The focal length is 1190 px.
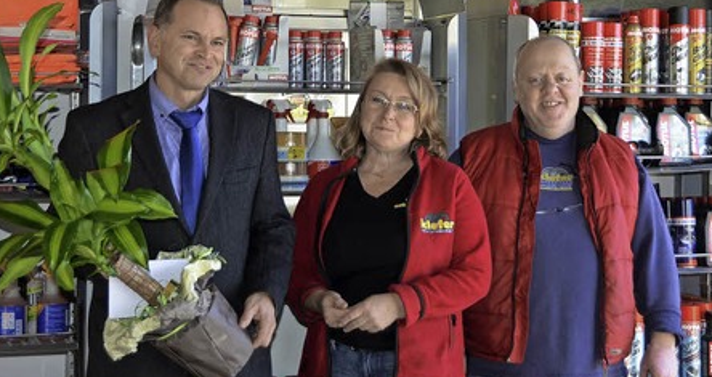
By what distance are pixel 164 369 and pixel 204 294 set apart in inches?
17.0

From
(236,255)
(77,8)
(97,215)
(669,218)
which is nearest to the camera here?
(97,215)

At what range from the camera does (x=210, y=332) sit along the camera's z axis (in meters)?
2.45

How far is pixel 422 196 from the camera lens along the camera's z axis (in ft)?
9.77

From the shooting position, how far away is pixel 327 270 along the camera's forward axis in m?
3.02

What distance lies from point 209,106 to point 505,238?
32.6 inches

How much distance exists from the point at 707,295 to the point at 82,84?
2714 millimetres

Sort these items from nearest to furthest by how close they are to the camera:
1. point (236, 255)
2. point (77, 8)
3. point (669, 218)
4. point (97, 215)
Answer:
point (97, 215) → point (236, 255) → point (77, 8) → point (669, 218)

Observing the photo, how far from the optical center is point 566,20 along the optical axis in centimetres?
428

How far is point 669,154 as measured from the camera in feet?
14.8

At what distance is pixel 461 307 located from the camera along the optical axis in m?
2.94

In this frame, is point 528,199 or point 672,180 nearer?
point 528,199

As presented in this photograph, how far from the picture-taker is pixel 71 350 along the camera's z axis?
3.65 m

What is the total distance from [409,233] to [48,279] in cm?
141

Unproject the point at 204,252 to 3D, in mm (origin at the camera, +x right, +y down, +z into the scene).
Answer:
(-311, 132, 2443)

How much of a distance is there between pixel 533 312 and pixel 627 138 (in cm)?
158

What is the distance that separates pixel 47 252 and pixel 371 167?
40.9 inches

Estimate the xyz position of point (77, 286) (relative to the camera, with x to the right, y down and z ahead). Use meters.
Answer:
(-0.89, 0.31, 3.79)

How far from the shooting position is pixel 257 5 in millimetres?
4207

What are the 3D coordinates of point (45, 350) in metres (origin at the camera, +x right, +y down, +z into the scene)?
(-0.95, 0.50, 3.63)

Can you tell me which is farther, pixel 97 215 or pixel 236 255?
pixel 236 255

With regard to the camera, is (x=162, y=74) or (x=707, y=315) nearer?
(x=162, y=74)

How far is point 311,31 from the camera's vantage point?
4.23 meters
